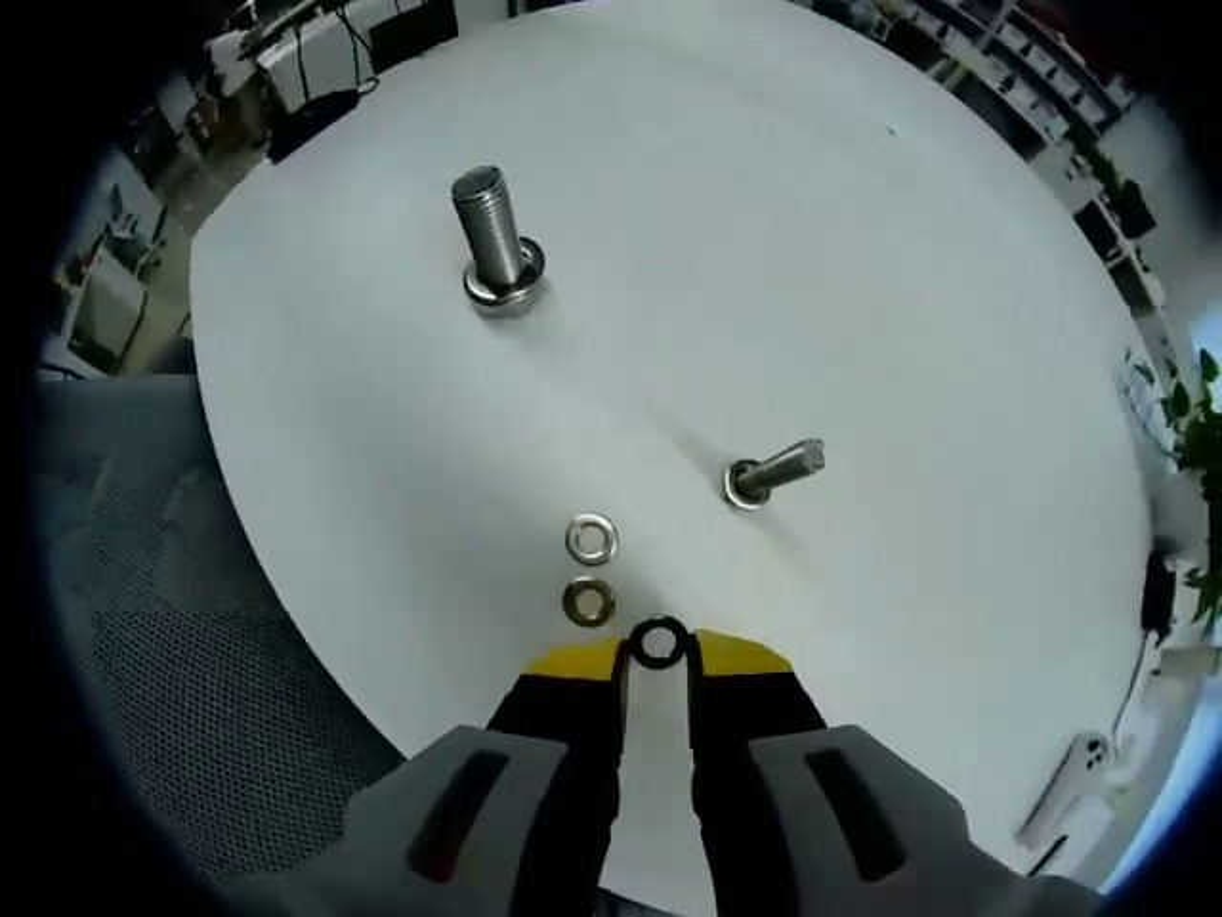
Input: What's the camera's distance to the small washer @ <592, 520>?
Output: 0.149 metres
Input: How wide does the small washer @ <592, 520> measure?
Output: 0.019 metres
